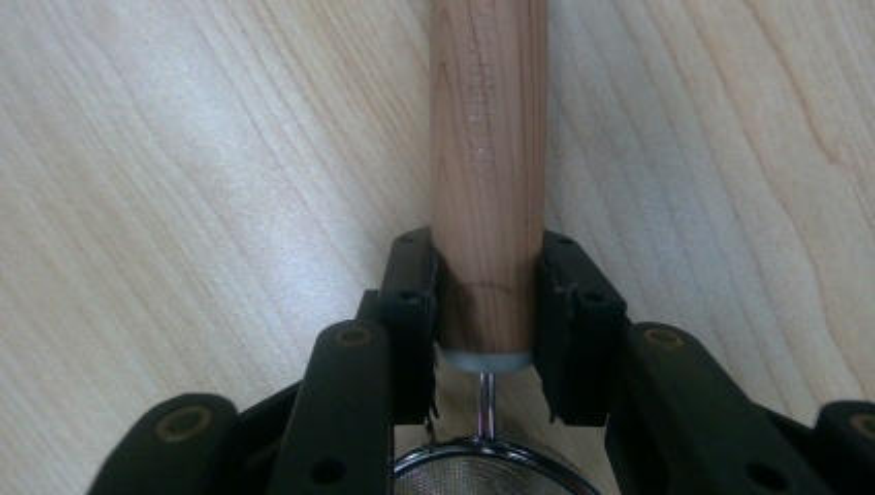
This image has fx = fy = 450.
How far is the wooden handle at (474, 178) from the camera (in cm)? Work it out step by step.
Real span: about 2.2 cm
Opposite edges: (432, 178), (543, 178)
Apparent span = 543 - 432 = 111 px
Depth = focal length * real span / apparent span = 450 * 2.2 / 111 = 8.9 cm
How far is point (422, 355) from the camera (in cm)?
7.7
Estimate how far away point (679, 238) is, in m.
0.117
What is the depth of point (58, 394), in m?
0.115
